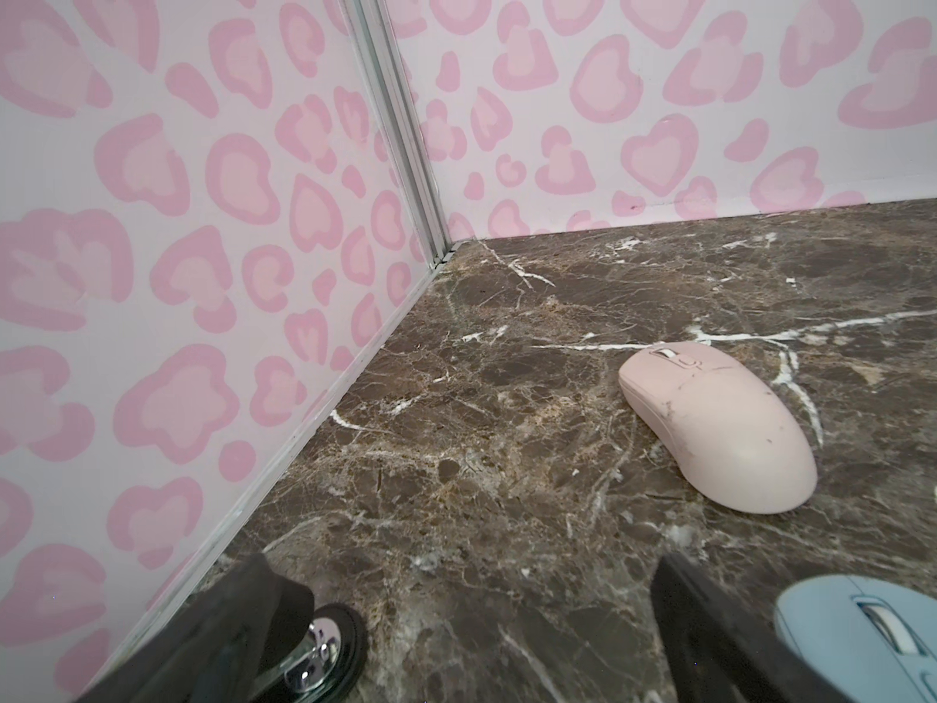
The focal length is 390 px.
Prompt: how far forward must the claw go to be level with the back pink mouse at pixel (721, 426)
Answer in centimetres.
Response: 9.4 centimetres

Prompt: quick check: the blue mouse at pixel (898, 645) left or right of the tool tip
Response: right

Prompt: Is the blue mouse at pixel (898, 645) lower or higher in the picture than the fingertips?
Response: lower

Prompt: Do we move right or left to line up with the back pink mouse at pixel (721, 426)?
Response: right

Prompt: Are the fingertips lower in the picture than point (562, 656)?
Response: no

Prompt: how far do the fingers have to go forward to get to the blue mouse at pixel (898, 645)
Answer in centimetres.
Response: 0.9 centimetres

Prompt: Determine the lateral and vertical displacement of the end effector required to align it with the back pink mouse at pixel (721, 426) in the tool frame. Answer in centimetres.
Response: right: 12.7 centimetres; down: 3.1 centimetres

